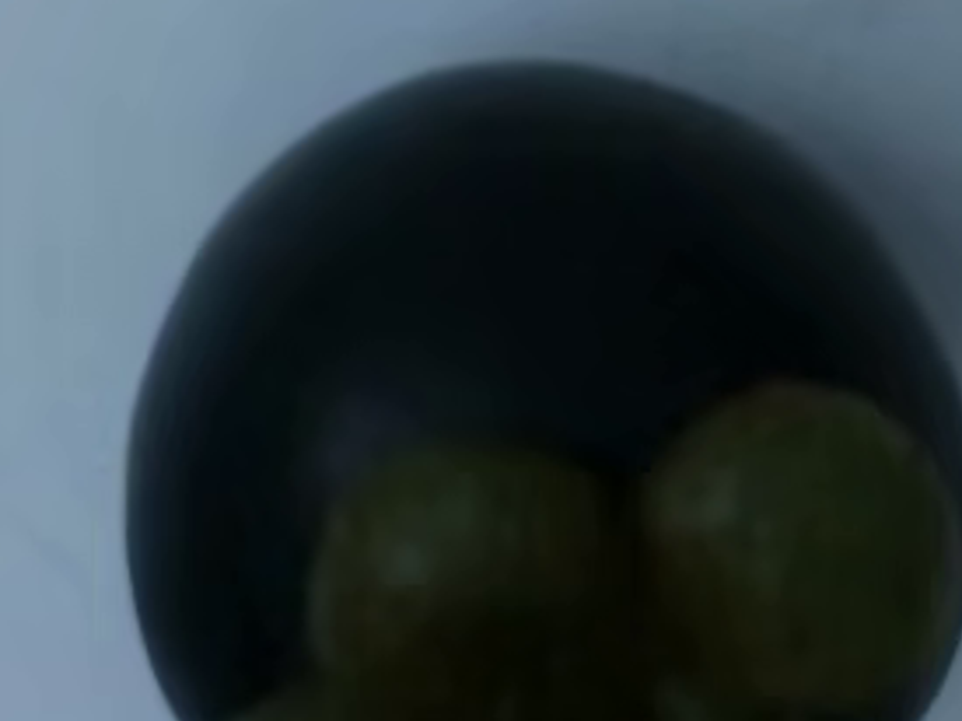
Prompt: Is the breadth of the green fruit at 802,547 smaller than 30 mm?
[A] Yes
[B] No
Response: [A]

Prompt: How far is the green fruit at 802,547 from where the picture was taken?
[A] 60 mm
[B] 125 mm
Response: [B]

